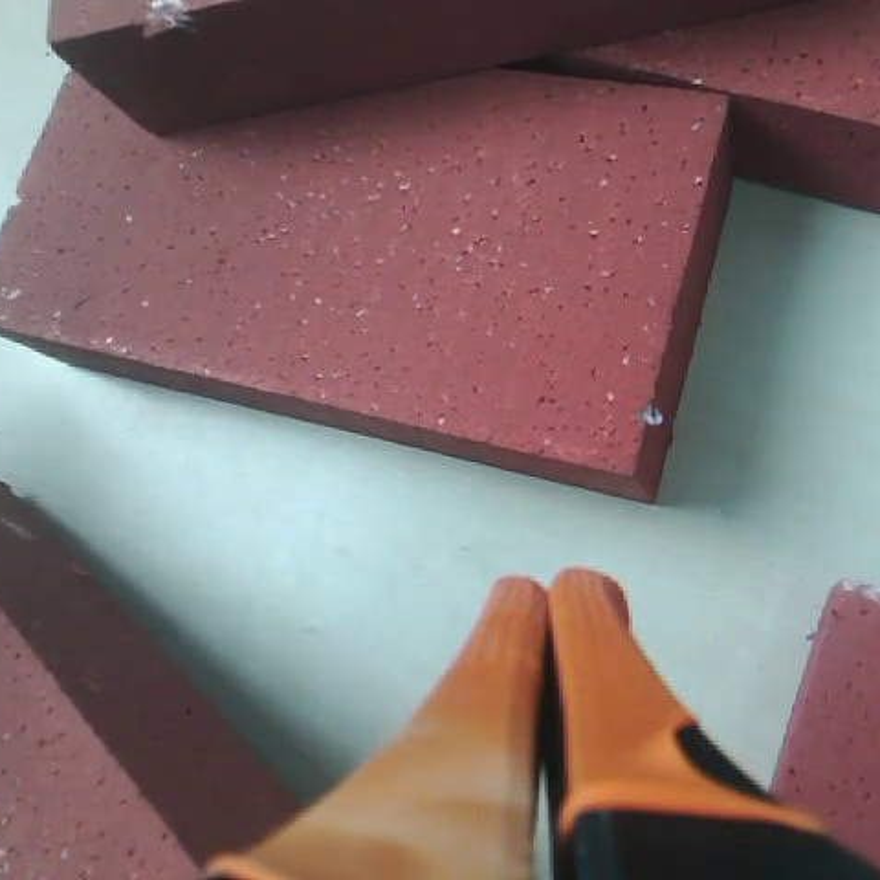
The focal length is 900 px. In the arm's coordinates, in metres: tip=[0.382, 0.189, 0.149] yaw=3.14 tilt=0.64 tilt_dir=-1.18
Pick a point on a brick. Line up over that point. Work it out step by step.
Brick: at (395, 255)
Spot straight below the gripper: (692, 625)
Error right in the picture ≈ -0.084 m
Error up in the picture ≈ 0.111 m
Picture right, in the arm's axes = (cos(yaw), sin(yaw)) = (cos(3.14), sin(3.14)) = (-1.000, 0.002)
Picture up, in the arm's axes = (-sin(yaw), cos(yaw)) = (-0.002, -1.000)
Move = error right × picture right + error up × picture up = -0.084 × (-1.000, 0.002) + 0.111 × (-0.002, -1.000) = (0.084, -0.111) m
New position = tip + move = (0.382, 0.189) + (0.084, -0.111) = (0.466, 0.078) m
Distance to move = √(0.084² + (-0.111)²) = 0.139 m
Lined up before moving (within 0.02 m)? 0.139 ≥ 0.02, so no
